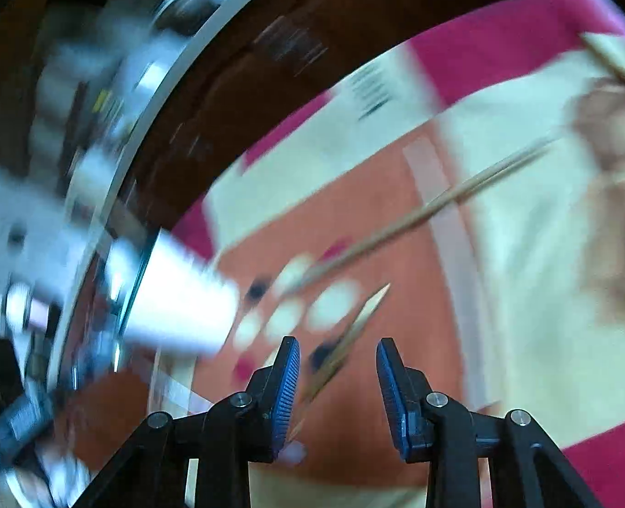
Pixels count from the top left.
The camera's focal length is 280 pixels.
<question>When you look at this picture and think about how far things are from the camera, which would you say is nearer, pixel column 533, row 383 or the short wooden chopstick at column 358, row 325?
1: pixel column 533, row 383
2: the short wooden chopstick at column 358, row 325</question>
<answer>1</answer>
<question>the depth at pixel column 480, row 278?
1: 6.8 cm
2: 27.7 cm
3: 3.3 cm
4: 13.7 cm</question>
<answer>4</answer>
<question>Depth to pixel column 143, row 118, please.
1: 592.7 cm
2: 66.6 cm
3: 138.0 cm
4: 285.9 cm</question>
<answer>2</answer>
